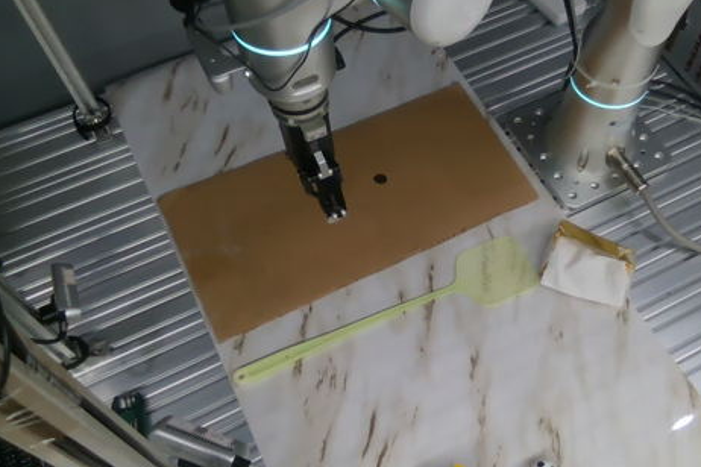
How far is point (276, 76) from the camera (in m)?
0.712
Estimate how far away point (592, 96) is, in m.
1.078
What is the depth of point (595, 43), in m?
1.007
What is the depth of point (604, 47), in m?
0.998
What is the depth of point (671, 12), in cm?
93.1
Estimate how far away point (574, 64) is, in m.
1.081
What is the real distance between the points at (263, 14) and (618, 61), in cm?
56.1
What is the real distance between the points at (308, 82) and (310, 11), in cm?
8.8
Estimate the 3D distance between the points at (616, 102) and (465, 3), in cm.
51.3
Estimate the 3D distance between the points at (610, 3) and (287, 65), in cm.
48.2
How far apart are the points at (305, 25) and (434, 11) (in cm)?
13.2
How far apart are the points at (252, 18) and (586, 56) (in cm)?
56.0
